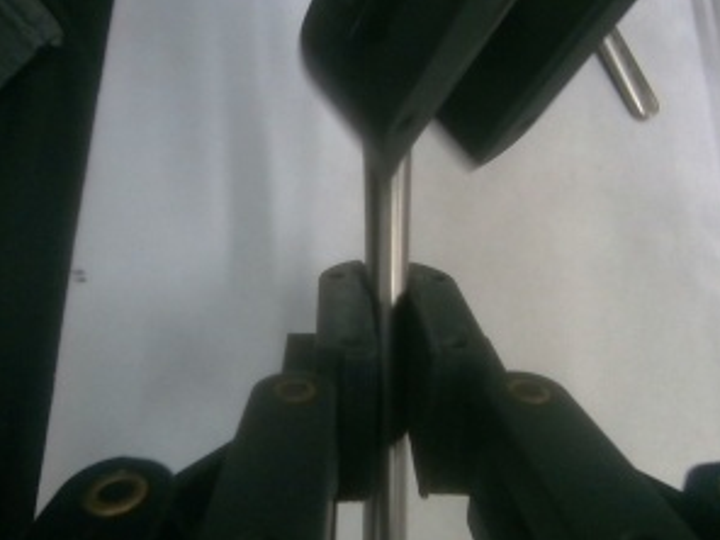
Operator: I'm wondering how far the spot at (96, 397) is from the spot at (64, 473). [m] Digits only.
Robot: 0.015
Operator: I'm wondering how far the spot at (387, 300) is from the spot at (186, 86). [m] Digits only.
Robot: 0.083
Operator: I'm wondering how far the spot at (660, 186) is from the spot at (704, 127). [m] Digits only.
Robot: 0.041
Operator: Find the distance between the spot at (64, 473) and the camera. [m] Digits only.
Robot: 0.103
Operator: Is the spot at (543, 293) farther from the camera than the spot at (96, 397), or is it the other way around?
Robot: spot at (543, 293)
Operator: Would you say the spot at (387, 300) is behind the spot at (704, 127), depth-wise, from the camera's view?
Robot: no
